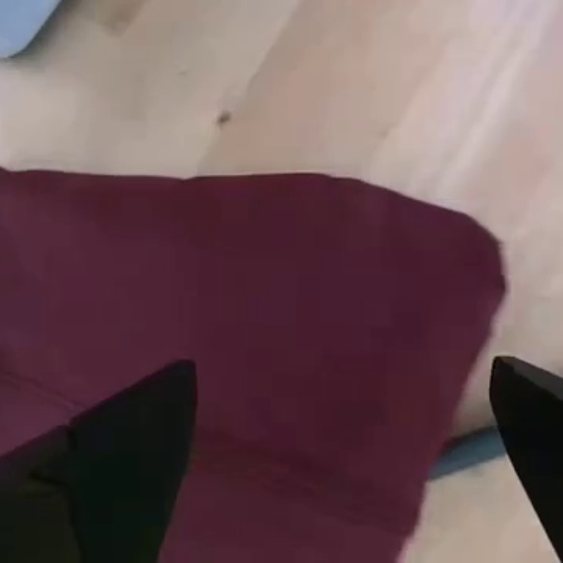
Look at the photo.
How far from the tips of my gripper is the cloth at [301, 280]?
Estimated at 4.5 centimeters.
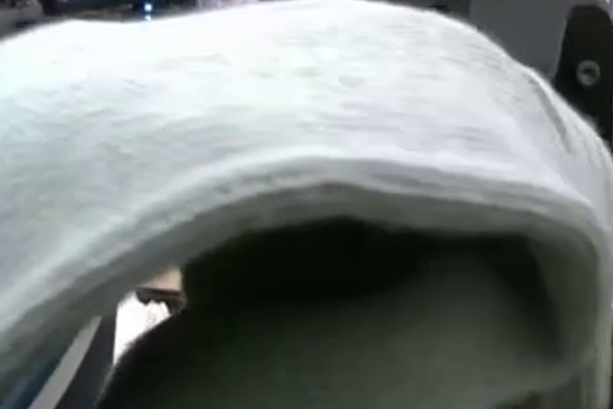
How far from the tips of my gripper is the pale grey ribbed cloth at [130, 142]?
Estimated at 6.9 centimeters.
